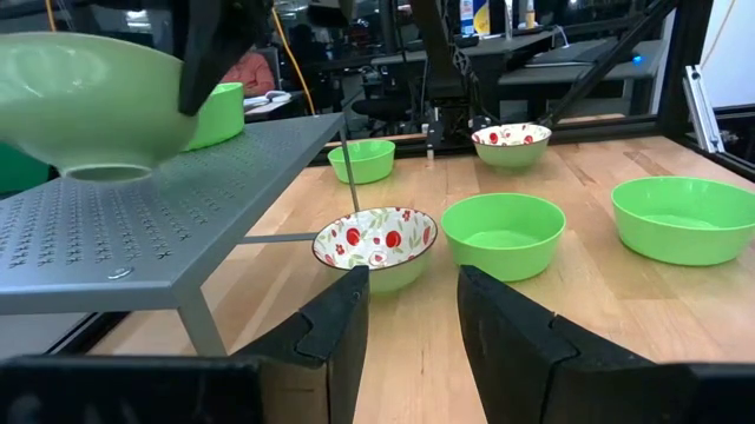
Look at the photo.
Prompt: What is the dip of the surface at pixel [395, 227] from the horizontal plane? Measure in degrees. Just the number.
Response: 66

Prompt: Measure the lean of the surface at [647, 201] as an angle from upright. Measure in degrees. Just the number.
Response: 14

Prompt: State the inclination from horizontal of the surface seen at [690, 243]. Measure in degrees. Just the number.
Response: 76

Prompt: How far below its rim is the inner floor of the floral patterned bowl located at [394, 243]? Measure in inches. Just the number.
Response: 1.8

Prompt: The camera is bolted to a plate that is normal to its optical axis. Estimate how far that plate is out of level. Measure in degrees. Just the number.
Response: 65

